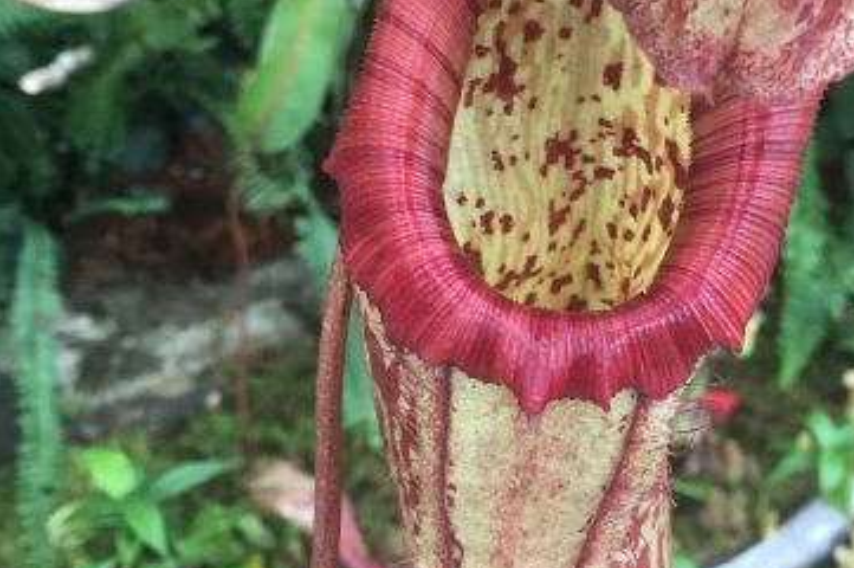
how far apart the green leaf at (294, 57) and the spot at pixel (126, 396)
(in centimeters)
It's about 31.8 centimeters.
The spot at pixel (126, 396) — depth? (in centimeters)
131.5 centimeters or so.
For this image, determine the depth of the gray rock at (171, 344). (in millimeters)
Estimated at 1355 millimeters.
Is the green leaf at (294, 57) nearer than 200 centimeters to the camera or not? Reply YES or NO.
YES
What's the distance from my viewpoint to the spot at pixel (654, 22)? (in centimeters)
The camera is 62.2 centimeters from the spot at pixel (654, 22).
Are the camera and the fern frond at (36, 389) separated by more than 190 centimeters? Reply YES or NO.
NO
